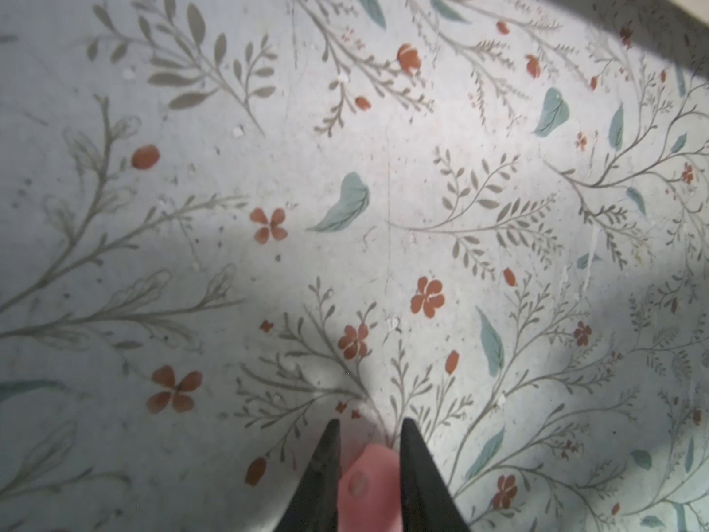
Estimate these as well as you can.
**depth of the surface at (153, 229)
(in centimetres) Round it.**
about 9 cm

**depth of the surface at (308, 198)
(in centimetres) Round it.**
about 11 cm

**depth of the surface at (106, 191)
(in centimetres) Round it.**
about 9 cm

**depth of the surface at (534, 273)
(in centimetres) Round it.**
about 15 cm

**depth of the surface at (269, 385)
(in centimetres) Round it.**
about 10 cm

